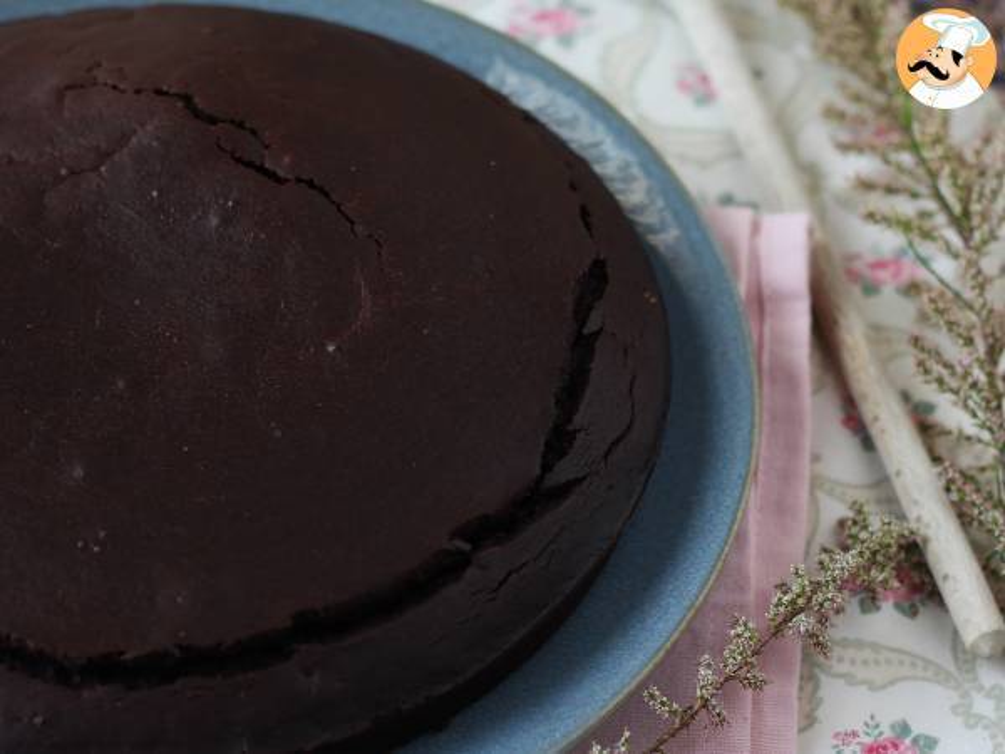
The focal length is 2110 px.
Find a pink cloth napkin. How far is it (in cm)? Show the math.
Pixel: (767, 505)
Edges: (717, 751), (793, 218)
Span in pixels = √((793 - 717)² + (751 - 218)²) = 538 px
Real span ≈ 17.0 cm
Depth = focal length · real span / span in pixels = 2110 · 17.0 / 538 = 66.7 cm
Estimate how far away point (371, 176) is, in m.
0.61
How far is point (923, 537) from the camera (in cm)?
65.3
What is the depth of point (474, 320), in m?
0.59
